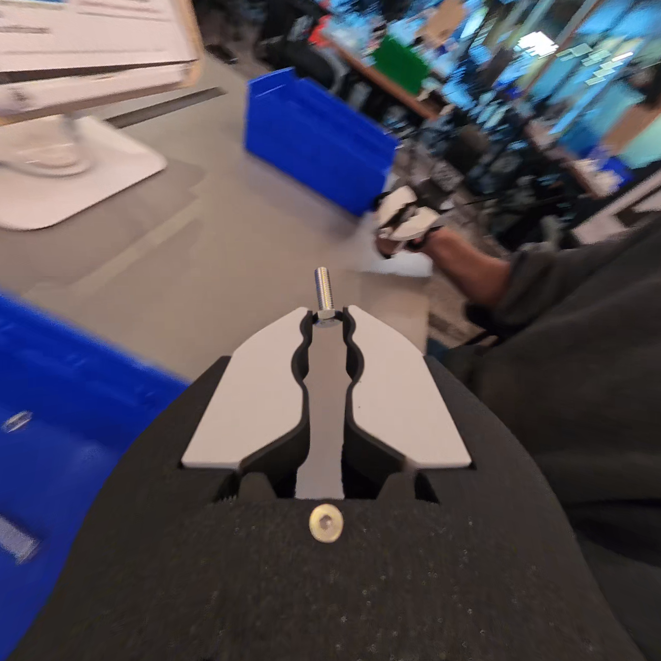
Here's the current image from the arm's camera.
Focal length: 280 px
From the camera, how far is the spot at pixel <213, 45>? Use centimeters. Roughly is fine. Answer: ~251 centimeters.
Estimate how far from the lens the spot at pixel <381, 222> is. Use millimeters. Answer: ~344 millimeters.
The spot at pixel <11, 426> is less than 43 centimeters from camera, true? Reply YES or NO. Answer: YES.
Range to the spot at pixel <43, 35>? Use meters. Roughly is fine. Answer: ~0.22 meters.
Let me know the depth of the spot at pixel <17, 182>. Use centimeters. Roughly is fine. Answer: ~31 centimeters.
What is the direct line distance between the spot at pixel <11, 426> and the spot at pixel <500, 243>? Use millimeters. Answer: ~3578 millimeters.
